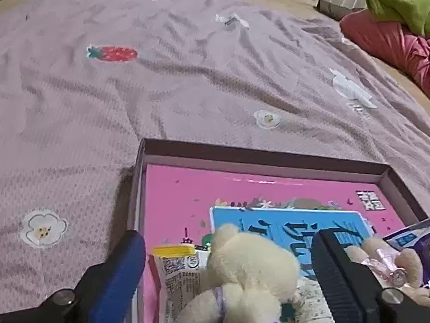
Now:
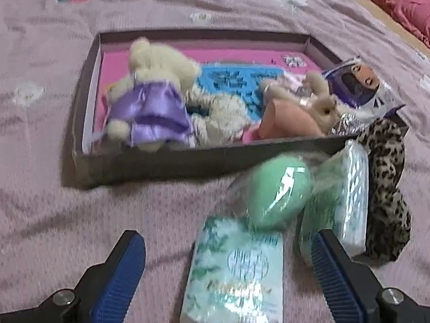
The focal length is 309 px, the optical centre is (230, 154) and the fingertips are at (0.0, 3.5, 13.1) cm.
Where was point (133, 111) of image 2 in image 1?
out of view
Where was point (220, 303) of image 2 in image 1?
out of view
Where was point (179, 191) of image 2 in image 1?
out of view
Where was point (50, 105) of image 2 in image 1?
[75, 258]
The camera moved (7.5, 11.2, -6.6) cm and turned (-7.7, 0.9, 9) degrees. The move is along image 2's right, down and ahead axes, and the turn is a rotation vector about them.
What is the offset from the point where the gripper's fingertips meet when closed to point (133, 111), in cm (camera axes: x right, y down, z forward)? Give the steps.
Same point in image 1: out of view, so can't triangulate
Depth by eye: about 19.0 cm
Right of the camera: about -6.3 cm
Down from the camera: about -2.7 cm
From the fingertips = (right, down, depth) - fingertips = (-6.3, -2.7, 19.0) - (0.0, 3.5, 13.1) = (-6.3, -6.2, 5.9) cm
Is that point where the fingertips would close? no
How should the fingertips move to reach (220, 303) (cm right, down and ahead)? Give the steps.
Same point in image 1: out of view, so can't triangulate
Depth by eye: about 14.8 cm
Right of the camera: about -0.5 cm
Down from the camera: about 7.8 cm
From the fingertips = (right, down, depth) - fingertips = (-0.5, 7.8, 14.8) - (0.0, 3.5, 13.1) = (-0.5, 4.3, 1.7) cm
Is that point where the fingertips would close? no
